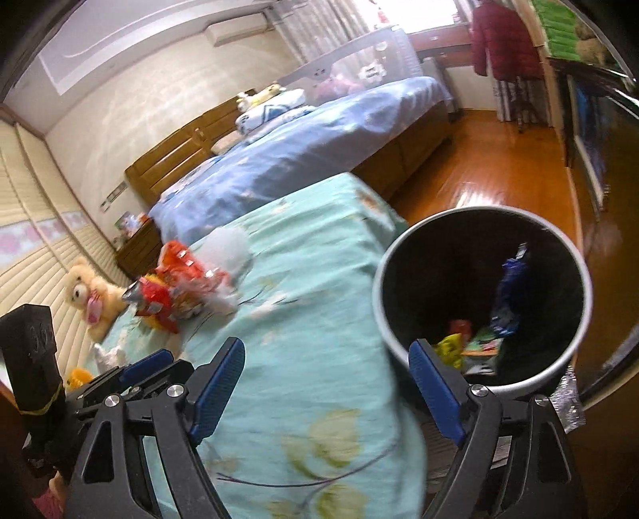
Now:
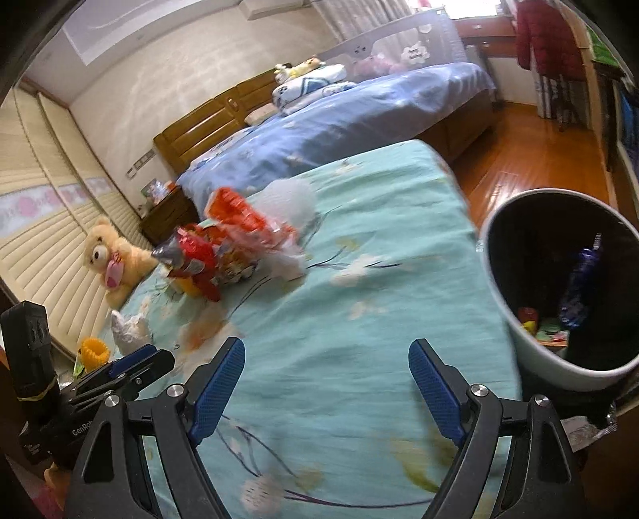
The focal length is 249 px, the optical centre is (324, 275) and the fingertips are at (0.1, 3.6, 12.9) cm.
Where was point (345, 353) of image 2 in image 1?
[256, 371]
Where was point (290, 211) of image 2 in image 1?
[225, 258]
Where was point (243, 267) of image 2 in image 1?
[193, 305]
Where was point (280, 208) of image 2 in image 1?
[217, 256]
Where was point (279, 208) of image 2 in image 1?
[216, 255]
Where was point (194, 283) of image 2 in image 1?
[156, 319]
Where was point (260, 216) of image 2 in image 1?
[199, 265]
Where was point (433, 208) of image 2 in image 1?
[337, 245]
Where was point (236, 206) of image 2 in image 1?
[180, 258]
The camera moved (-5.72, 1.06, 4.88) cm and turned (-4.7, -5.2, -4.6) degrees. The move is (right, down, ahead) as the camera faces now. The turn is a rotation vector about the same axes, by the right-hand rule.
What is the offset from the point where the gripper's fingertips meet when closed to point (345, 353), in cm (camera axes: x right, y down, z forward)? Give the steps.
In image 1: (256, 371)
Lens distortion: too large to triangulate
Estimated depth ≈ 14.9 cm
Right of the camera ≈ 1.3 cm
Down from the camera ≈ 4.9 cm
From the fingertips = (right, down, depth) - fingertips = (1.3, 4.9, 14.9) - (0.1, 3.6, 12.9) = (1.2, 1.3, 2.0) cm
Between the fingers? no
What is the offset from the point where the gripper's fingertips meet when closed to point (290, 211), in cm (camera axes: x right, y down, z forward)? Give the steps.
In image 1: (225, 258)
Lens distortion: too large to triangulate
Estimated depth ≈ 24.7 cm
Right of the camera ≈ -3.4 cm
Down from the camera ≈ -6.5 cm
From the fingertips = (right, down, depth) - fingertips = (-3.4, -6.5, 24.7) - (0.1, 3.6, 12.9) = (-3.5, -10.1, 11.8) cm
Between the fingers? no
